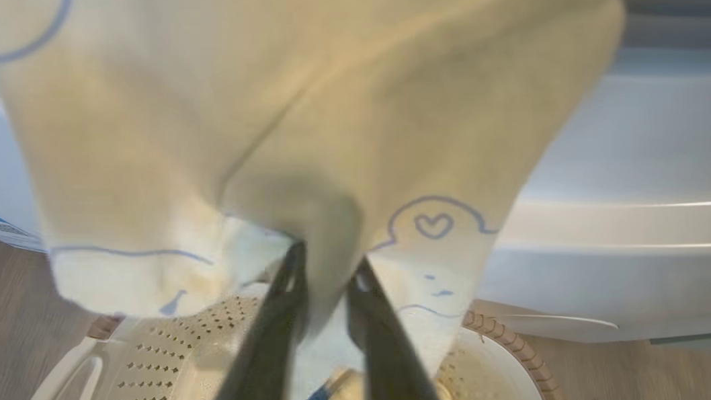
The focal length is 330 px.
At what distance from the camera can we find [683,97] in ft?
0.315

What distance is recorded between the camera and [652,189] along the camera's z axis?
126 mm

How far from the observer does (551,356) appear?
385 millimetres

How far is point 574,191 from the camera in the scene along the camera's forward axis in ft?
0.435

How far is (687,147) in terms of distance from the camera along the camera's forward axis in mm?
109

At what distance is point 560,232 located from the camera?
0.140 m
